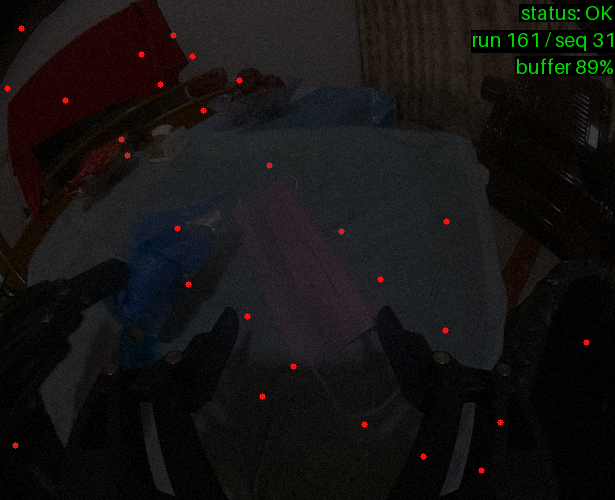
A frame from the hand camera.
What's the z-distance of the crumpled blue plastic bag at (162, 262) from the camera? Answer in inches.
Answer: Close to 5.0 in.
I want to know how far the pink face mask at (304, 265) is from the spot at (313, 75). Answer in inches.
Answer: Just about 82.1 in.
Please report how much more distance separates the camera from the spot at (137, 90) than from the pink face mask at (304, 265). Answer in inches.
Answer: Something like 22.5 in.
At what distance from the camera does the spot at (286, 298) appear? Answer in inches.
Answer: It's roughly 6.8 in from the lens.
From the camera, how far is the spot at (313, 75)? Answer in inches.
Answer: About 63.2 in.
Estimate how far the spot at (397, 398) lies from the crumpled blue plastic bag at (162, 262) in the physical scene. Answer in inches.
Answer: It comes to 6.5 in.
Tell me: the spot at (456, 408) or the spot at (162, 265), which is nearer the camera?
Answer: That would be the spot at (456, 408).
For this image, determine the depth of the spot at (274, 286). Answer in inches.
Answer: Depth: 7.1 in.
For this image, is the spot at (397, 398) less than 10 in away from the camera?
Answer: yes
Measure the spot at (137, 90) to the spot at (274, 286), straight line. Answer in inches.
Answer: Roughly 53.2 in in a straight line.
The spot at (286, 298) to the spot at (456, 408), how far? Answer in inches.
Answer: 5.5 in
